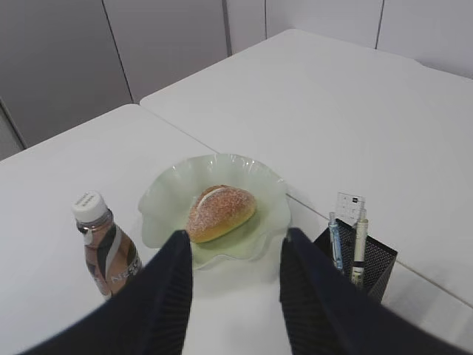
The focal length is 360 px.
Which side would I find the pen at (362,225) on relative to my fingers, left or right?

right

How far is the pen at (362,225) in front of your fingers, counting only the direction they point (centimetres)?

20.6 cm

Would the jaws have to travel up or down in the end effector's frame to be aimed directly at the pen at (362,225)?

down

